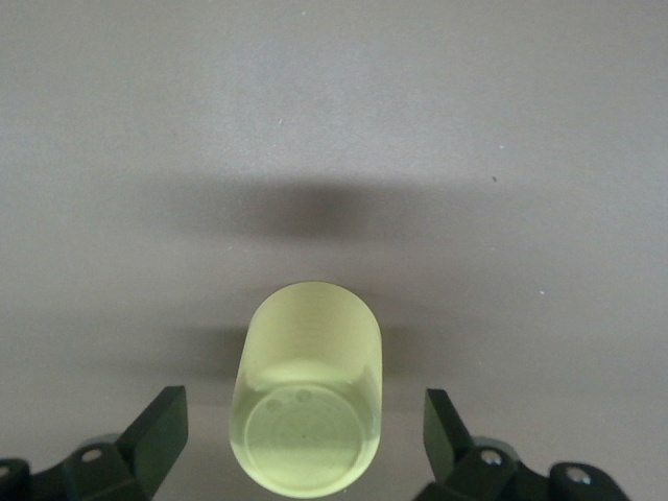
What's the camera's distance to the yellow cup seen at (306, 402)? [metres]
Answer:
0.144 metres
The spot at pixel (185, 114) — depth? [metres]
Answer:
0.206 metres
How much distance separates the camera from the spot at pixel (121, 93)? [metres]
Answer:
0.204 metres
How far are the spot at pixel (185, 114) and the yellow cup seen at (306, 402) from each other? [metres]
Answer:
0.154 metres
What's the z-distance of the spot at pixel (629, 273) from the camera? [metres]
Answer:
0.223 metres
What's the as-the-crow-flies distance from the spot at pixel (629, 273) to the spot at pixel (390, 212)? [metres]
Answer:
0.139 metres
